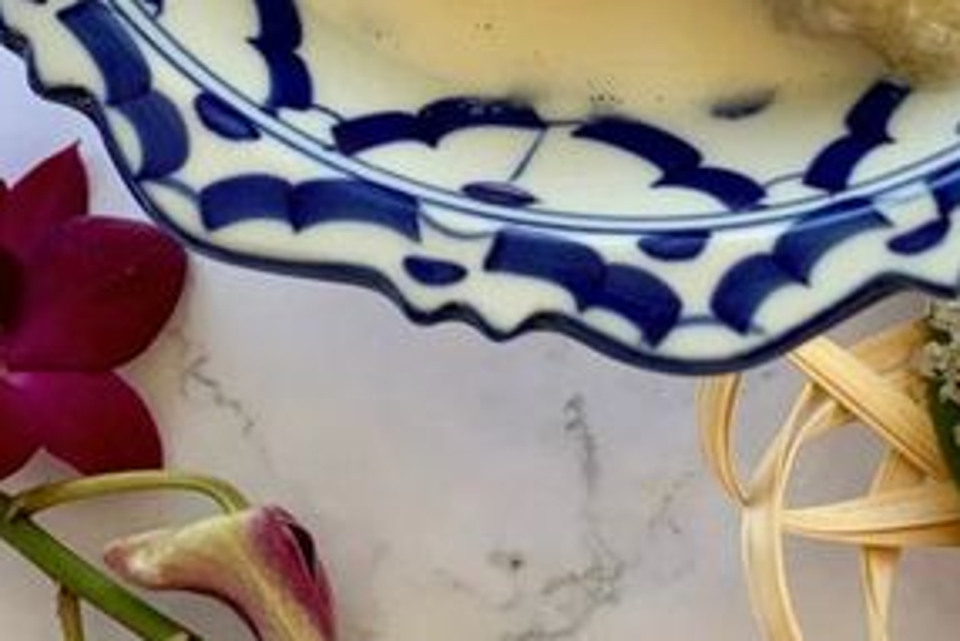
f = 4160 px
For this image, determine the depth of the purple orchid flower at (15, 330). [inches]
20.2 inches
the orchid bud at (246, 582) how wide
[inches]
0.5 inches
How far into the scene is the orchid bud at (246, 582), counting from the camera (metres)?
0.492 metres
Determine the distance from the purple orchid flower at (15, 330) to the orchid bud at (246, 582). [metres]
0.045 metres
